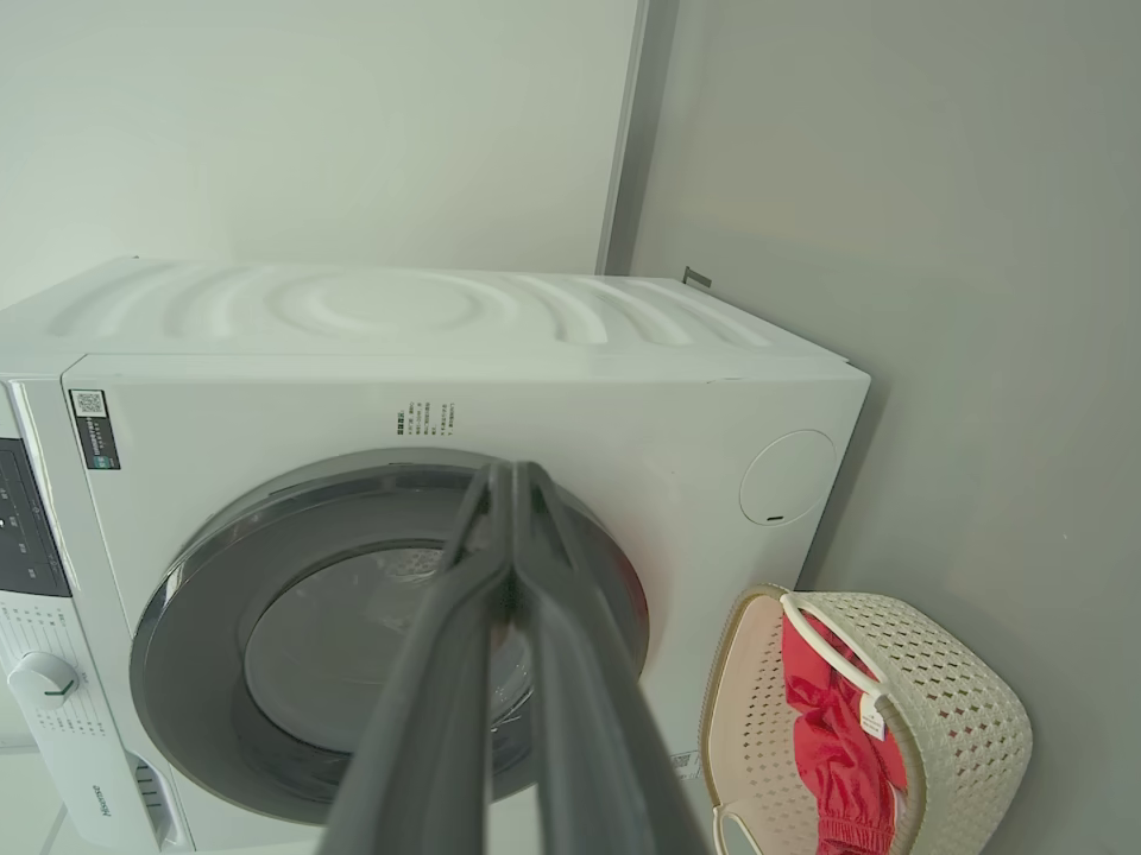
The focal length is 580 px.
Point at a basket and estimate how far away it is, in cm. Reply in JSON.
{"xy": [966, 711], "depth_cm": 35.3}
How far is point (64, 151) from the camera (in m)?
0.767
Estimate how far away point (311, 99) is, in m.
0.799
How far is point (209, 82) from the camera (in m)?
0.764
